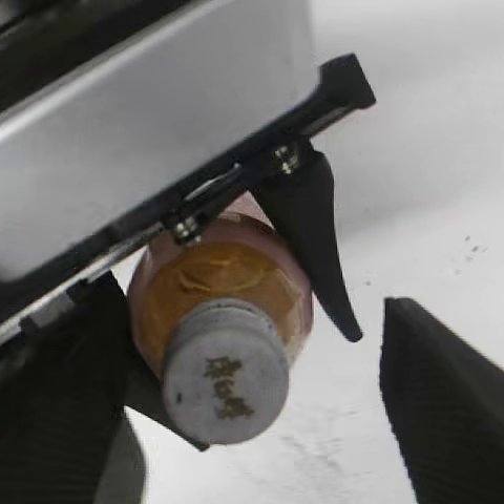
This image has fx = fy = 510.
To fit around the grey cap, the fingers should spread 2.8 cm.
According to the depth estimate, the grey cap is 11.8 cm from the camera.
